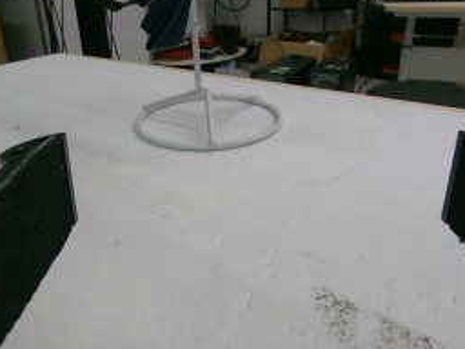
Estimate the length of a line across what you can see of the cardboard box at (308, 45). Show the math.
True size ≈ 61.0 cm
Edge pixels: (261, 50), (351, 42)
Size in the image = sqrt((351 - 261)^2 + (50 - 42)^2) = 90 px
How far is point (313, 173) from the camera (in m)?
0.274
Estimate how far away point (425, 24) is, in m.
2.313
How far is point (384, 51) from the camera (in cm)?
270.2
